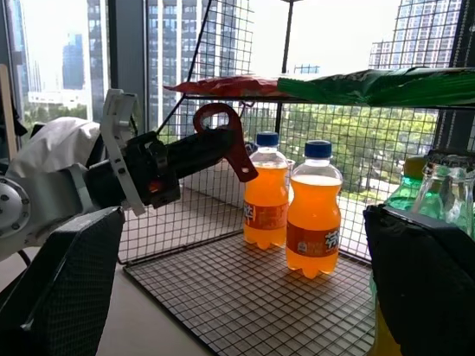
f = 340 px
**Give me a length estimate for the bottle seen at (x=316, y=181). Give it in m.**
0.148 m

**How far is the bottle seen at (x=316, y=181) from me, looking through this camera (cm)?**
35.5 cm

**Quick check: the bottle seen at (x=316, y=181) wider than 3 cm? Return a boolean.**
true

